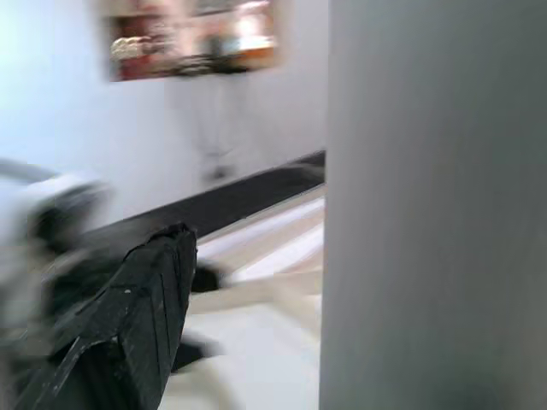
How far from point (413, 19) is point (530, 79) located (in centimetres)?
1.6

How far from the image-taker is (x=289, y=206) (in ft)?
1.767

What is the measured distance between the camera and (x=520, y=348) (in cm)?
4.7

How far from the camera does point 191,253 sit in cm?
9.9

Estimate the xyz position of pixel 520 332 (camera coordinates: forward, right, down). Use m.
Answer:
(0.046, 0.033, 0.018)

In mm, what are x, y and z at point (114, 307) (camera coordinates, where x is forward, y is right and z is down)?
(64, -30, 20)

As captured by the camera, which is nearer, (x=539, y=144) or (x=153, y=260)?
(x=539, y=144)

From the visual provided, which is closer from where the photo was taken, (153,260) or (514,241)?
(514,241)

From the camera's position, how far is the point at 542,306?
4.7 cm

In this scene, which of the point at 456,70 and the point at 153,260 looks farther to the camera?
the point at 153,260

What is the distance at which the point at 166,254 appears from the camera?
81mm

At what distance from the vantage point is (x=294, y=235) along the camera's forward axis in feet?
1.493

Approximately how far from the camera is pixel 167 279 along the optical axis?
79 mm

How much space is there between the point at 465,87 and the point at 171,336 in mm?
74

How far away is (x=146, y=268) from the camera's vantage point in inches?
2.96

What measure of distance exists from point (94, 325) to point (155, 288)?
14 millimetres

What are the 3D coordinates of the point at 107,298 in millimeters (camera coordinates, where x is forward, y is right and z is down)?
(67, -33, 19)

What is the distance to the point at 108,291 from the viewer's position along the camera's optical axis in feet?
0.225
